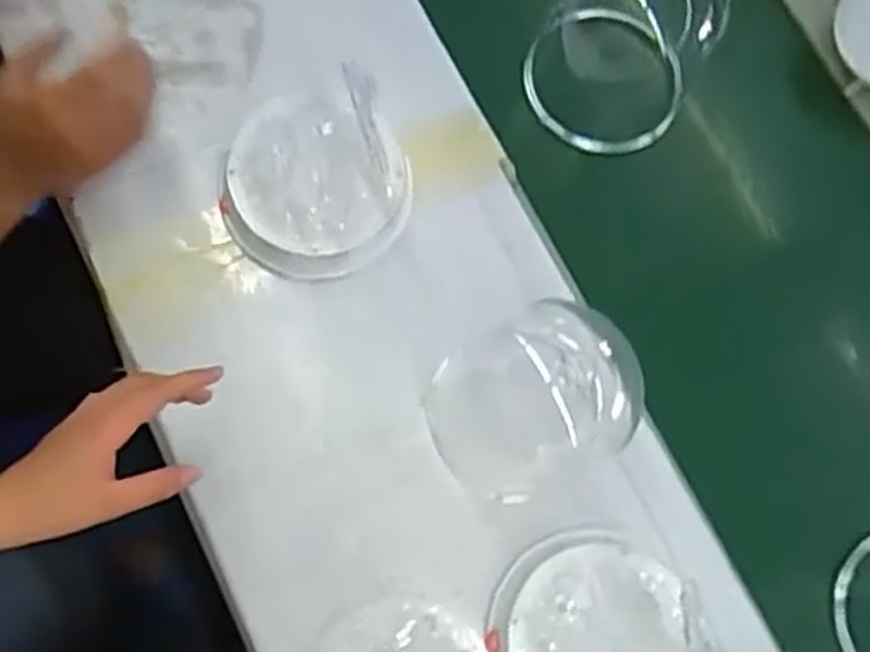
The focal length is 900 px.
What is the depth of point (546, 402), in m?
0.568
